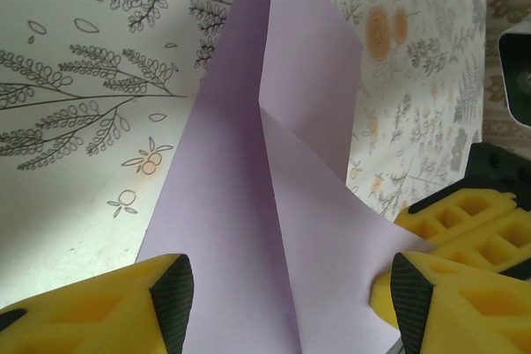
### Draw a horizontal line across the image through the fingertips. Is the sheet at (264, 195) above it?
yes

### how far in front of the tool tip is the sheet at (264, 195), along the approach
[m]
0.076 m

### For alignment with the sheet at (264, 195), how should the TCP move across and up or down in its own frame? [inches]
0.5 in to the left and 1.1 in down

